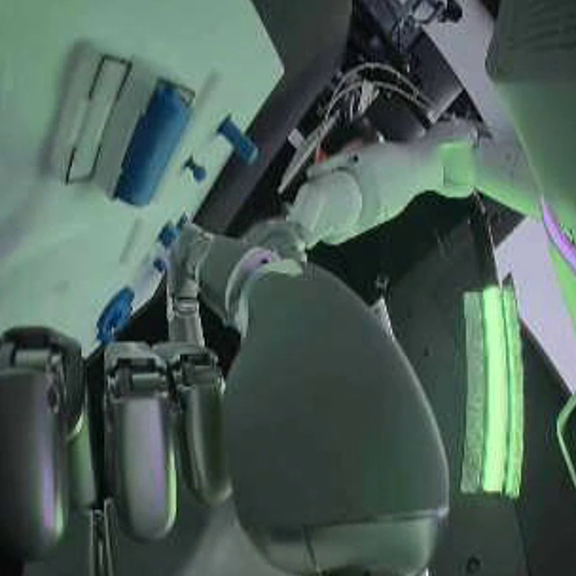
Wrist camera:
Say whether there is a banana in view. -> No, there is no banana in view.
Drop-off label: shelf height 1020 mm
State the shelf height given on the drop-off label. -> The shelf height on the label is 1020 mm.
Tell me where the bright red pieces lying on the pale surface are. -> The pieces lying on the pale surface are blue, not red.
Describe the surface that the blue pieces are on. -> They are on a flat, pale surface that looks greenish in this light.
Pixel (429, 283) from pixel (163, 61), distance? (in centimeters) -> Just about 329.0 centimetres.
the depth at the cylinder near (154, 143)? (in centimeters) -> Somewhere near 12.1 centimetres.
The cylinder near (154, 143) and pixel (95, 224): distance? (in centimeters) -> About 8.0 centimetres apart.
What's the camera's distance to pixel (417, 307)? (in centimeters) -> It's about 285.3 centimetres away.
